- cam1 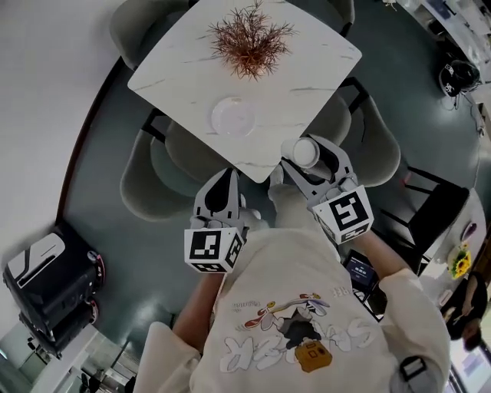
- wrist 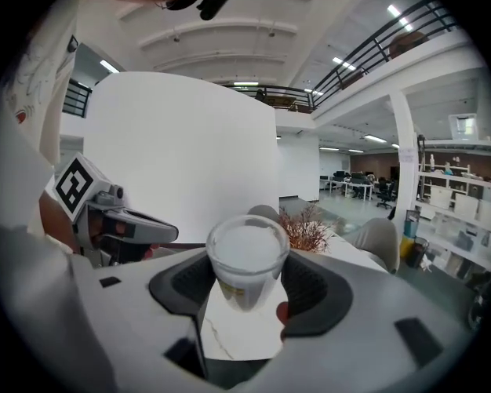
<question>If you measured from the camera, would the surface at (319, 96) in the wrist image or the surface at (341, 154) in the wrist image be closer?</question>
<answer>The surface at (319, 96) in the wrist image</answer>
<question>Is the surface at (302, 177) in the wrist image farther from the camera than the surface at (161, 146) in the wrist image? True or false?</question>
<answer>True</answer>
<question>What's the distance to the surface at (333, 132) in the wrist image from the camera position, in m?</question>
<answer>3.19m</answer>
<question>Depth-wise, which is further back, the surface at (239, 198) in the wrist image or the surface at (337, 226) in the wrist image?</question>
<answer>The surface at (337, 226) in the wrist image</answer>
